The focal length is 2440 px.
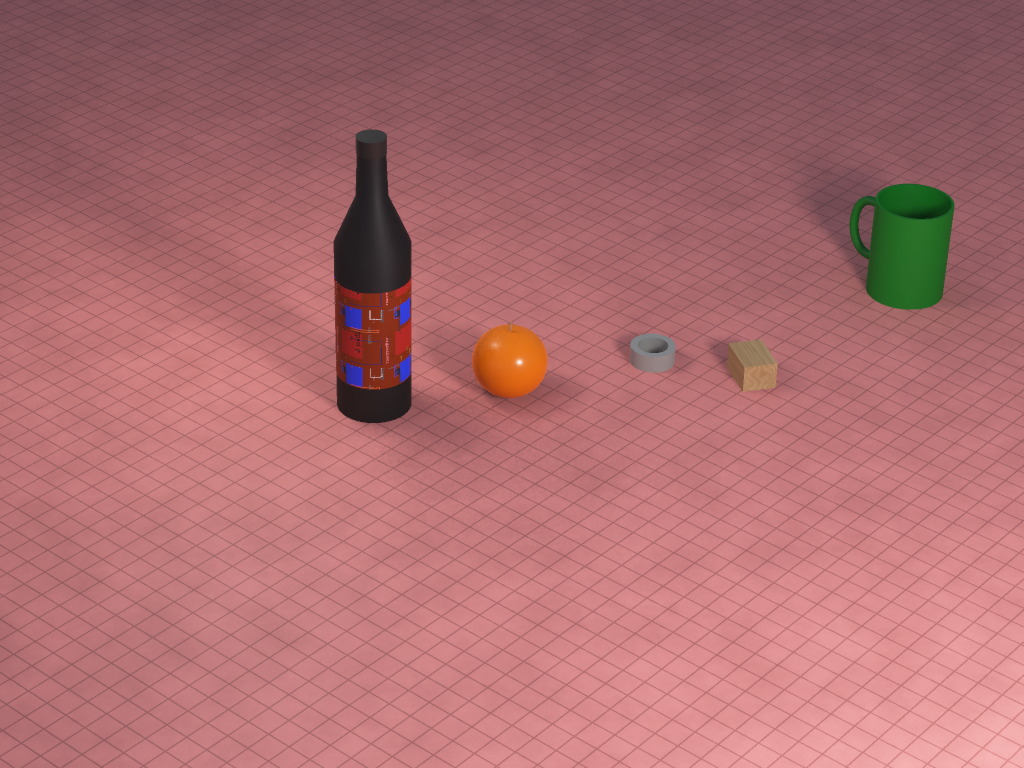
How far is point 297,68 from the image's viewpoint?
10.366ft

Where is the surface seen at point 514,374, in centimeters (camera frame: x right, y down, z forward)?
(0.3, -1.0, 245.2)

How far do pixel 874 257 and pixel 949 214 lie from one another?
0.314 ft

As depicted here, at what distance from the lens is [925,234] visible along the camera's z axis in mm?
2615

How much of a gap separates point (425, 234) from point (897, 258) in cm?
53.8

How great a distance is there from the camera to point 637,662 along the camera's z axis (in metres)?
2.133

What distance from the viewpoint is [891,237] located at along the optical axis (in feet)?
8.619

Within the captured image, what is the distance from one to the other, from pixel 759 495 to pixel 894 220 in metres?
0.421

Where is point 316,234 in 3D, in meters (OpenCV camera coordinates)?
(-0.223, -0.170, 2.781)

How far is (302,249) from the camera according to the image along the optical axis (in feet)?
9.025

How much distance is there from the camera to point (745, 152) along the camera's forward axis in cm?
298.0

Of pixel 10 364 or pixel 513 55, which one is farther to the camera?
pixel 513 55

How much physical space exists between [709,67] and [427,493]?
1.046m

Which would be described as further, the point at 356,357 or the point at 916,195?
the point at 916,195

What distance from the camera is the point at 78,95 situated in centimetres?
307.8

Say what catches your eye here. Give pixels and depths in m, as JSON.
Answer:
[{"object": "mug", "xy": [906, 244], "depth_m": 2.623}]

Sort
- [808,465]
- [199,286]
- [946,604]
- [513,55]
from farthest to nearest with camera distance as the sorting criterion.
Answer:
[513,55] → [199,286] → [808,465] → [946,604]

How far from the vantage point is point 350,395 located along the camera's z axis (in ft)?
8.006
